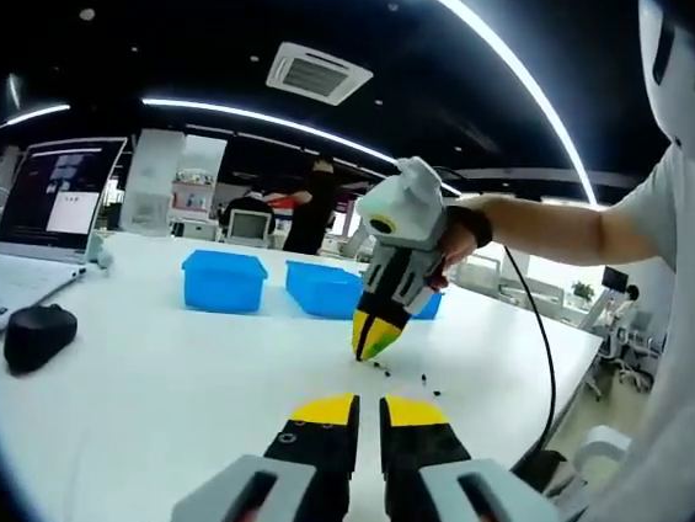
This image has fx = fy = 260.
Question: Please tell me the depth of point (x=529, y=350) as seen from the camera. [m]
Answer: around 0.36 m

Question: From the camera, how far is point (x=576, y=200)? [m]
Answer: around 3.14 m

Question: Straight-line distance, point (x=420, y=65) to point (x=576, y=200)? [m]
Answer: around 3.62 m

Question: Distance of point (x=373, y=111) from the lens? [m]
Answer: around 3.00 m

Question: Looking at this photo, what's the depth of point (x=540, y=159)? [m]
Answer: around 2.78 m

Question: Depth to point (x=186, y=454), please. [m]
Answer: around 0.09 m

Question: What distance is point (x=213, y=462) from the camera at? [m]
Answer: around 0.09 m

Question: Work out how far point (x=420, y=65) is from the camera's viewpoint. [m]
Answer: around 1.89 m

